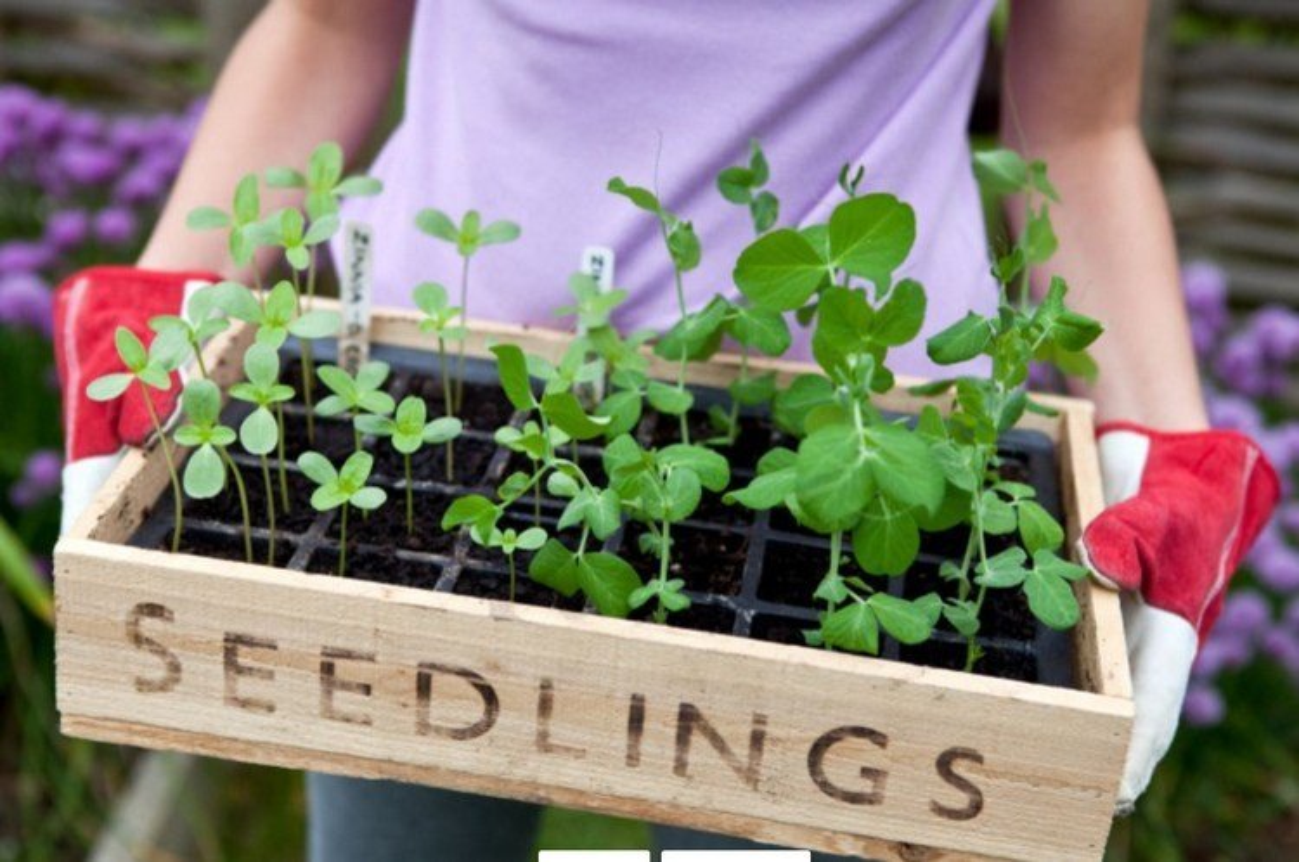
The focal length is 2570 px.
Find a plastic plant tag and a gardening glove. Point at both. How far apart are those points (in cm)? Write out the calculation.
Plastic plant tag: pixel (355, 295), depth ≈ 121.1 cm
Gardening glove: pixel (1169, 558), depth ≈ 110.9 cm
Difference across the image ≈ 38.1 cm
Depth difference = 121.1 − 110.9 = 10.2 cm
Total distance = √(difference across the image² + depth difference²) = √(38.1² + 10.2²) = 39.4 cm
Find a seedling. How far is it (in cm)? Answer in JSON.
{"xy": [691, 326], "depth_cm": 114.0}
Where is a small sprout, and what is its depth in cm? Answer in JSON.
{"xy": [146, 379], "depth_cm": 106.5}
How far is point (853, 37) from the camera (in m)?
1.202
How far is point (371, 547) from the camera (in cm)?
108.9
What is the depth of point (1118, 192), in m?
1.269
